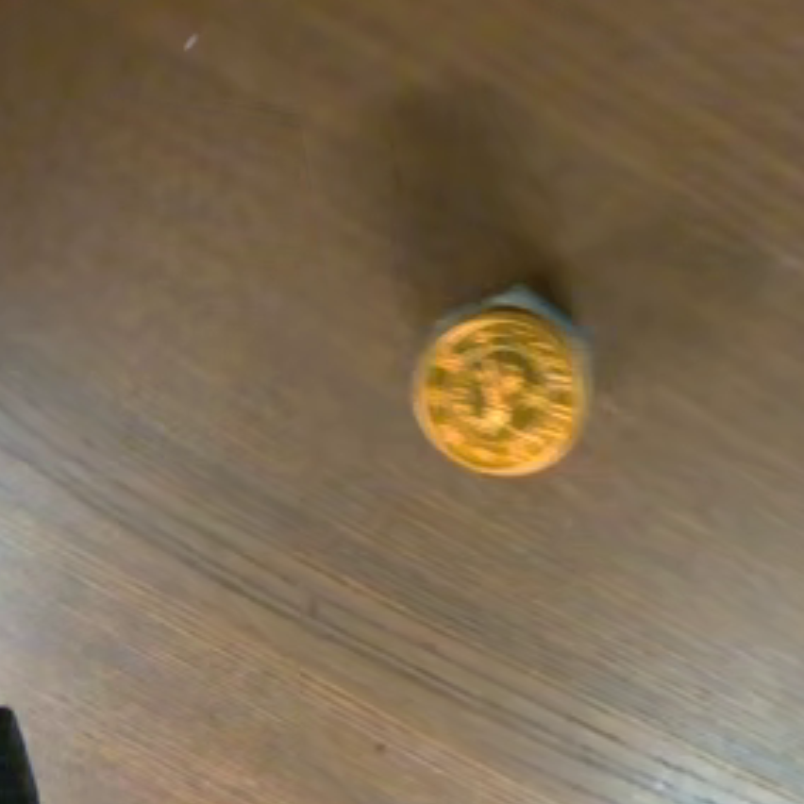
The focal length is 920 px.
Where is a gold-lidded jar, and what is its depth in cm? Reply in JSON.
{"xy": [502, 383], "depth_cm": 22.2}
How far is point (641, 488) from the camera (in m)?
0.276
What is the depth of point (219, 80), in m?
0.259
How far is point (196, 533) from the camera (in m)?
0.290
